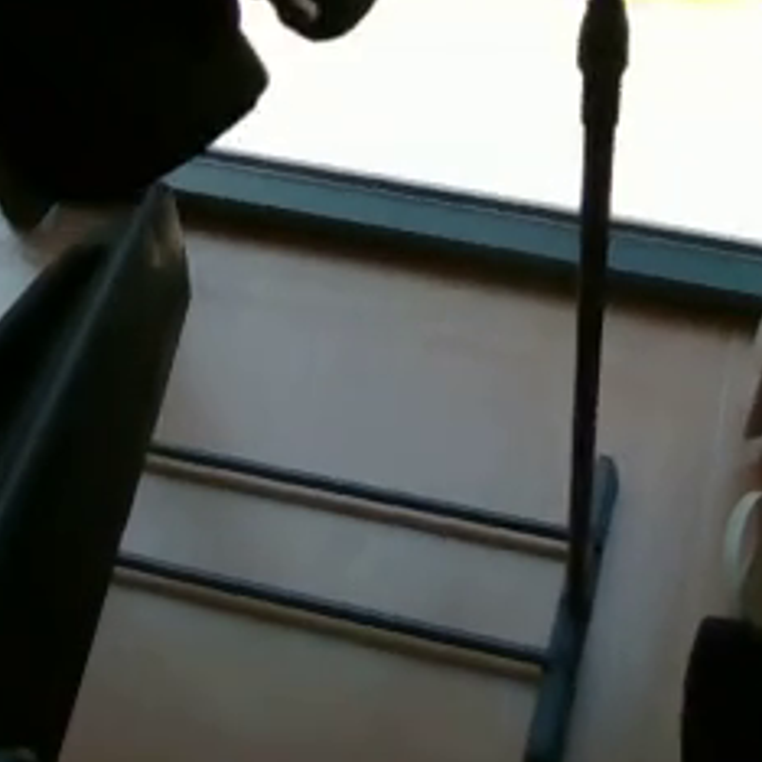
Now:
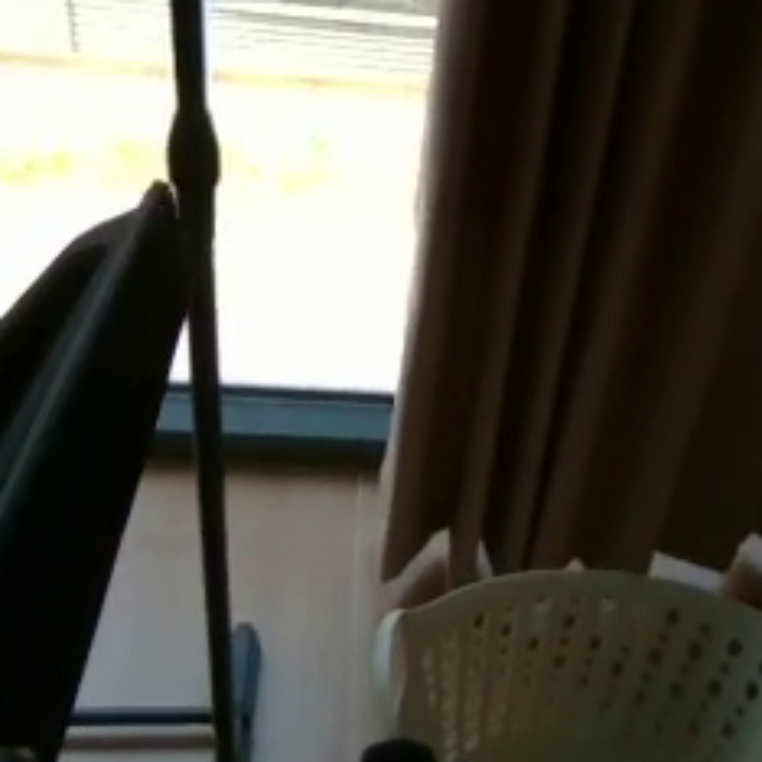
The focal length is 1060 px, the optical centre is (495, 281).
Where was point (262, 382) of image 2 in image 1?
[654, 220]
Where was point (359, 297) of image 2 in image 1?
[761, 147]
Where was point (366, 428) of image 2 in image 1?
[752, 282]
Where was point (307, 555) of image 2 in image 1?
[675, 399]
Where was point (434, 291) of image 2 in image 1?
out of view
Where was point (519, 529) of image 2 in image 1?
out of view
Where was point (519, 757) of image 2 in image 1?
out of view
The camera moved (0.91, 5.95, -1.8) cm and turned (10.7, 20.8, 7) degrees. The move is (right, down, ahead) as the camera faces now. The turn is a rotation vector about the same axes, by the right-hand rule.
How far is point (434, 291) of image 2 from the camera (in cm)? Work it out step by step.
Match in image 1: out of view, so can't triangulate
Estimated depth ≈ 110.9 cm
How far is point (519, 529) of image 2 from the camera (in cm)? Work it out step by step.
Match in image 1: out of view, so can't triangulate
Estimated depth ≈ 132.4 cm
